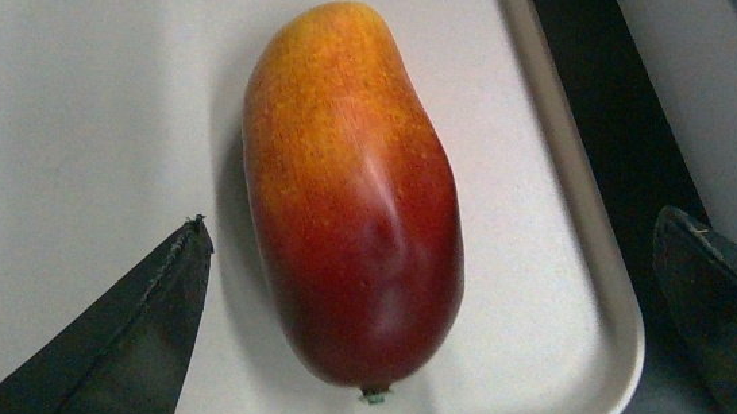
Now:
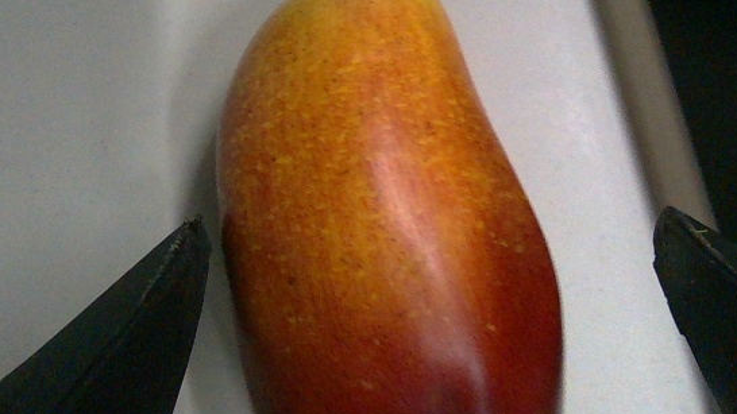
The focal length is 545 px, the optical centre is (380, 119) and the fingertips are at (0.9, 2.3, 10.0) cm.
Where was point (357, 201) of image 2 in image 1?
[321, 122]
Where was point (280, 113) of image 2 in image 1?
[278, 81]
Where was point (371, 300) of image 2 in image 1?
[328, 175]
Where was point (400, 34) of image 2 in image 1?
[351, 36]
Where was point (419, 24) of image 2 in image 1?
[364, 31]
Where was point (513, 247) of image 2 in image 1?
[419, 154]
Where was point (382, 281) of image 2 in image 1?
[334, 164]
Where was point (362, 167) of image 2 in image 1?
[324, 105]
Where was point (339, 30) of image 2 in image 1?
[314, 34]
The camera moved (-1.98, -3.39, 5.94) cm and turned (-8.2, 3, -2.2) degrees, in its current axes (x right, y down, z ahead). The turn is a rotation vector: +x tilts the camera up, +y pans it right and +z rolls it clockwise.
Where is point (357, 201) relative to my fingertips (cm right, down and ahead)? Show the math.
Match in image 1: (321, 122)
Lens distortion: small
Corrected for the turn = (321, 122) rotated by (8.2, -3, 2.2) degrees = (293, 40)
Shift in y = 40 - 201 = -161 px
Pixels from centre = 40 - 119 = -79 px
Depth = (focal length * move down - pixels from centre * move ahead) / shift = (545 * (-3.39) - (-79) * 5.94) / (-161) = (-1847.55 - (-469.26)) / (-161) = -1378.29 / (-161) = 8.6 cm
Right of the camera = (x - centre x) * depth / focal length = (357 - 380) * 8.6 / 545 = -0.4 cm
Down from the camera = (y - centre y) * depth / focal length = (201 - 119) * 8.6 / 545 = 1.3 cm
From the fingertips = (right, down, depth) - fingertips = (-0.4, 1.3, 8.6) - (0.9, 2.3, 10.0) = (-1.3, -1.0, -1.4) cm
Between the fingers? maybe
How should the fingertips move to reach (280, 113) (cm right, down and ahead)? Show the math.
Match in image 1: (278, 81)
Lens distortion: small
Corrected for the turn = (278, 81) rotated by (8.2, -3, 2.2) degrees = (249, -4)
Shift in y = -4 - 113 = -117 px
Pixels from centre = -4 - 119 = -123 px
Depth = (focal length * move down - pixels from centre * move ahead) / shift = (545 * (-3.39) - (-123) * 5.94) / (-117) = (-1847.55 - (-730.62)) / (-117) = -1116.93 / (-117) = 9.5 cm
Right of the camera = (x - centre x) * depth / focal length = (280 - 380) * 9.5 / 545 = -1.7 cm
Down from the camera = (y - centre y) * depth / focal length = (113 - 119) * 9.5 / 545 = -0.1 cm
From the fingertips = (right, down, depth) - fingertips = (-1.7, -0.1, 9.5) - (0.9, 2.3, 10.0) = (-2.6, -2.4, -0.5) cm
Between the fingers? no
